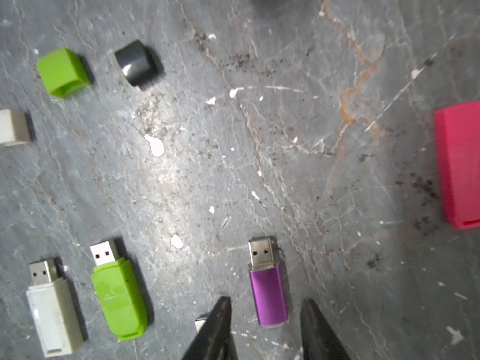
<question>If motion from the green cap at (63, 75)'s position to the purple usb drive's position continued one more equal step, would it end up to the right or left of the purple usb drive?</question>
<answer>right</answer>
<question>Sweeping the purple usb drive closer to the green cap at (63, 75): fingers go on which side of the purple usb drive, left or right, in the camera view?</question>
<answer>right</answer>
